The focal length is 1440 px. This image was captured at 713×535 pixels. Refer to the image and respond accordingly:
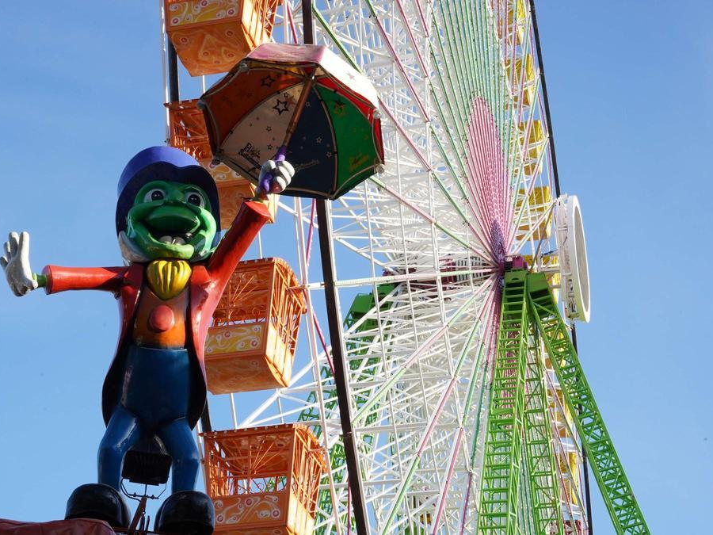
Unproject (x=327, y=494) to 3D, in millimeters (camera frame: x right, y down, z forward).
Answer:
(-409, 3206, 20310)

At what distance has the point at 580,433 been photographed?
18.9 metres

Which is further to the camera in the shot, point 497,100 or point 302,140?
point 497,100

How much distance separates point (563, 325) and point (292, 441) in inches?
277

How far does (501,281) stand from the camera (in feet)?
62.4

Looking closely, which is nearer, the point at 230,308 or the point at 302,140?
the point at 302,140

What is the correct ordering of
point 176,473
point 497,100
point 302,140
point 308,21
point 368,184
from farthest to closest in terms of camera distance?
point 497,100 → point 368,184 → point 308,21 → point 302,140 → point 176,473

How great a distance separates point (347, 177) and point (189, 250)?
1561 mm

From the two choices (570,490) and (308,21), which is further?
(570,490)

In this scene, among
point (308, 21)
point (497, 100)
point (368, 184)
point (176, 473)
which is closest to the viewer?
point (176, 473)

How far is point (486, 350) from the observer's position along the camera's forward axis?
17715 millimetres

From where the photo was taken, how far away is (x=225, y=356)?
42.1 ft

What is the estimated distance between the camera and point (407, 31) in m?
16.6

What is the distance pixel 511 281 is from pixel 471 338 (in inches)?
73.3

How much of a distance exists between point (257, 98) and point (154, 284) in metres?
1.90

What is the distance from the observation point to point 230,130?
10.2 metres

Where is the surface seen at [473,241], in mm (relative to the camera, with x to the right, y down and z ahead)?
(1536, -344, 18933)

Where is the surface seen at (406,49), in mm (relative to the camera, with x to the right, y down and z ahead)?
(677, -2981, 19672)

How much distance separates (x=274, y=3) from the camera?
14.2 m

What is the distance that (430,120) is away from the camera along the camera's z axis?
17.1m

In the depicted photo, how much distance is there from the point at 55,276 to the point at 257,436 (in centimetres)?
478

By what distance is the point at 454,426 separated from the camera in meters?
17.1

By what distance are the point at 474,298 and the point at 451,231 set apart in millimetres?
1017
